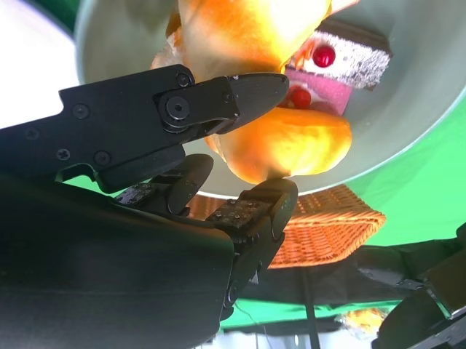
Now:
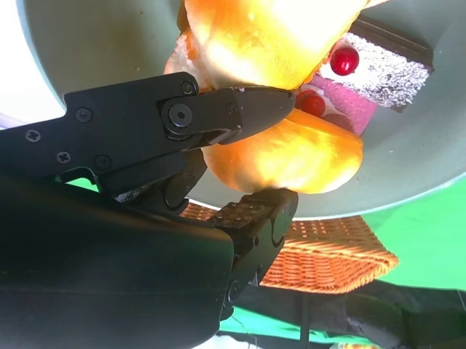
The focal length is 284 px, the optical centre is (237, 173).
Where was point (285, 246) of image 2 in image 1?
[289, 222]
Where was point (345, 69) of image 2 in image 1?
[325, 63]
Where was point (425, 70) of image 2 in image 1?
[387, 55]
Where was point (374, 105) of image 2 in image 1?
[350, 88]
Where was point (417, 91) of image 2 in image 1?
[383, 72]
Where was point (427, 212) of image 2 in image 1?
[401, 174]
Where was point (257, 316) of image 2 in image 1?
[263, 304]
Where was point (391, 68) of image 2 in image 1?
[361, 57]
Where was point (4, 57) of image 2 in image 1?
[5, 94]
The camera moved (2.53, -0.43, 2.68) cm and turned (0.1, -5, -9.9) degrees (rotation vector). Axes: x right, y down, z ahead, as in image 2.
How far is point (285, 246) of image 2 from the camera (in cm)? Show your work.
In image 1: (289, 222)
Lens distortion: small
With the camera's turn undone = (289, 222) rotated by (-0.1, 5, 9.9) degrees = (305, 234)
Disparity in x = 305 − 285 = 20 px
Pixels from centre = 305 − 237 = 68 px
Depth = (focal length × move right − pixels from centre × move ahead) / disparity = (284 × 2.53 − 68 × 2.68) / 20 = (718.52 − 182.24) / 20 = 536.28 / 20 = 26.8 cm
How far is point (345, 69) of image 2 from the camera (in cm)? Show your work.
In image 1: (325, 63)
Lens distortion: small
With the camera's turn undone = (325, 63) rotated by (-0.1, 5, 9.9) degrees = (371, 79)
Disparity in x = 371 − 345 = 26 px
Pixels from centre = 371 − 237 = 134 px
Depth = (focal length × move right − pixels from centre × move ahead) / disparity = (284 × 2.53 − 134 × 2.68) / 26 = (718.52 − 359.12) / 26 = 359.4 / 26 = 13.8 cm
